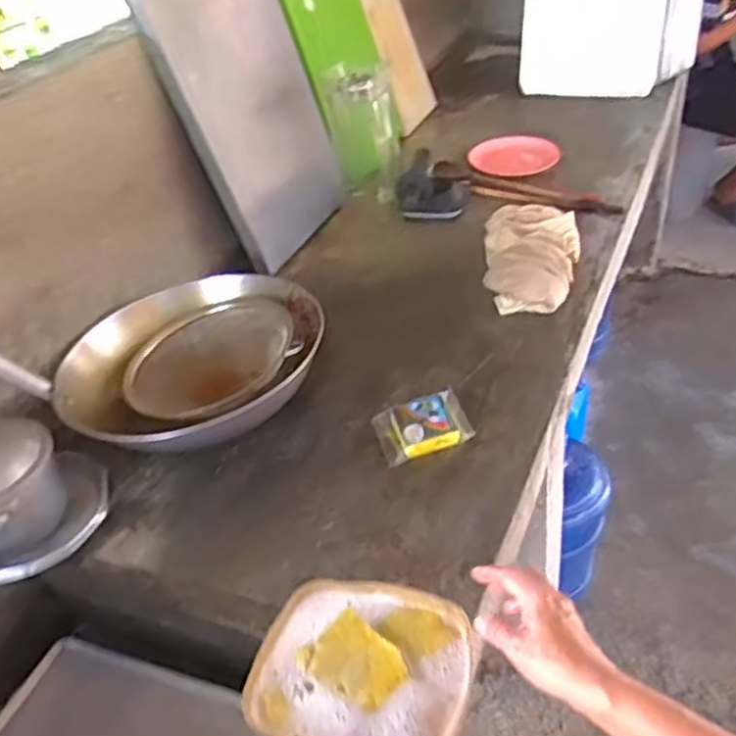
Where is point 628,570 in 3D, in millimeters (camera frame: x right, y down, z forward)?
(609, 473, 1460)

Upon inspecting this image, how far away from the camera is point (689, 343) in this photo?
6.311ft

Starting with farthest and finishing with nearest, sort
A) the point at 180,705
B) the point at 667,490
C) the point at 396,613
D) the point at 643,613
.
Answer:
the point at 667,490
the point at 643,613
the point at 180,705
the point at 396,613

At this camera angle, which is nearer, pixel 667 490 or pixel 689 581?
pixel 689 581

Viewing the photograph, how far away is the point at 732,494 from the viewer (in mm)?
1535

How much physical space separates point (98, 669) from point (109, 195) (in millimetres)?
650

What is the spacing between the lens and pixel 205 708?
0.73 m

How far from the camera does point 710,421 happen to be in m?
1.74

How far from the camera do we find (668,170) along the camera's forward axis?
2.03 metres

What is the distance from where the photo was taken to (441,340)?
1051 millimetres

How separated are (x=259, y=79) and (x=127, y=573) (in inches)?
33.08

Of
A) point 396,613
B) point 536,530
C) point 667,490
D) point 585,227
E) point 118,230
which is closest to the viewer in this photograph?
point 396,613

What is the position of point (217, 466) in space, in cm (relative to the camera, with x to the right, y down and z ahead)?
(-20.0, 13.9, 92.0)

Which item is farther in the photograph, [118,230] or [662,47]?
[662,47]

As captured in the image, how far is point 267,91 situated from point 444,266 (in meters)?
0.42

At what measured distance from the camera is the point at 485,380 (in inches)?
37.96

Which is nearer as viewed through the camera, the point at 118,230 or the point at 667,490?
the point at 118,230

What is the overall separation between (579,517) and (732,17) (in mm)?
1573

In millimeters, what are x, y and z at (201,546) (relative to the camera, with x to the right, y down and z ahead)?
(-200, 221, 819)

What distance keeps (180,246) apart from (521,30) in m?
1.05

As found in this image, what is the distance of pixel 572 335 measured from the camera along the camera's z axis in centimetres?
102.0

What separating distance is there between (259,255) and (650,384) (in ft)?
3.89

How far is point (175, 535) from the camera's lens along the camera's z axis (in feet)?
2.74
